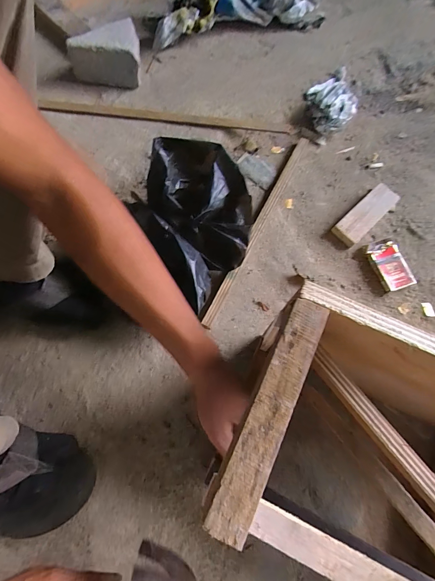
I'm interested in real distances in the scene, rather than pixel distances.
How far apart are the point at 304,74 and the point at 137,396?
755mm

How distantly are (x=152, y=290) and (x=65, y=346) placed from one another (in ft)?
0.812

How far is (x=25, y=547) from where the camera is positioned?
38.1cm

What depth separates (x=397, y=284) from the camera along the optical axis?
1.754 feet

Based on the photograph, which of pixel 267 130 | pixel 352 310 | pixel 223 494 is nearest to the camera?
pixel 223 494

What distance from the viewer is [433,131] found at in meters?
0.703

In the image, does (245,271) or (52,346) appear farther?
(245,271)

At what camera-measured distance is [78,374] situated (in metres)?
0.456

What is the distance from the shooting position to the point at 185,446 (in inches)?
16.74

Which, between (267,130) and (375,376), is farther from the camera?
(267,130)

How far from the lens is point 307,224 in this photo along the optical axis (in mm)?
584

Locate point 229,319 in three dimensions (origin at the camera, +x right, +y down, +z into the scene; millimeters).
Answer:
(20, 47, 504)

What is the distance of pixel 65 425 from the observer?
43.4cm

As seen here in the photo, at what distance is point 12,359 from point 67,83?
0.551 metres

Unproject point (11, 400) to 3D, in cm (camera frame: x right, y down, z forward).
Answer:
(-29.7, 15.8, 44.1)

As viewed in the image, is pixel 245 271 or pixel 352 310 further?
pixel 245 271

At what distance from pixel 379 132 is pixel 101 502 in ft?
2.846

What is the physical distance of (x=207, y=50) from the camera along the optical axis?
2.281 feet

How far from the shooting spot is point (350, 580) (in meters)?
0.246

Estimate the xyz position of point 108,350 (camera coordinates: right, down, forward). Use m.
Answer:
(-0.168, 0.092, 0.470)

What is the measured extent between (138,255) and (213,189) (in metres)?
0.214

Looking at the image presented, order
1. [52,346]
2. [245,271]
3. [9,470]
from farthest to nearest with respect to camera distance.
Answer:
[245,271]
[52,346]
[9,470]

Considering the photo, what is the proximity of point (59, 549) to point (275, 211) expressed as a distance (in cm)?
59.9
